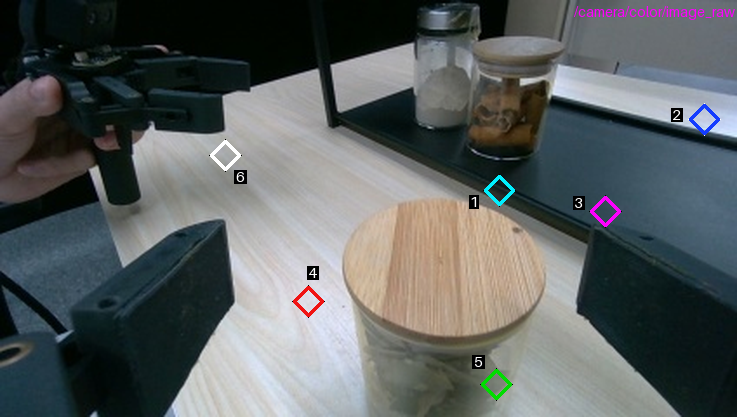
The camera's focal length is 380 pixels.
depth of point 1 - 320 millimeters.
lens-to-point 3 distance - 304 millimeters.
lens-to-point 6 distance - 439 millimeters.
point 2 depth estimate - 434 millimeters.
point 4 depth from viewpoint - 249 millimeters.
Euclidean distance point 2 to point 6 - 557 millimeters.
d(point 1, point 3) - 84 millimeters.
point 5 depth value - 136 millimeters.
